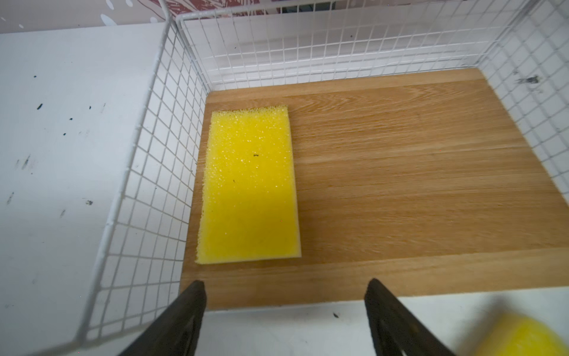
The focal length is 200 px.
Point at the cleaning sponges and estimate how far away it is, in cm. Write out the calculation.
Location: (249, 185)
Endpoints: (237, 110), (249, 261)
Size in pixels = √((249 − 237)² + (261 − 110)²) = 151 px
True size ≈ 11.6 cm
Depth = focal length × true size ÷ size in pixels = 200 × 11.6 ÷ 151 = 15.4 cm
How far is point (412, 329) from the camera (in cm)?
6.4
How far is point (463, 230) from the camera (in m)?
0.146
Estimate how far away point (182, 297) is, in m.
0.080
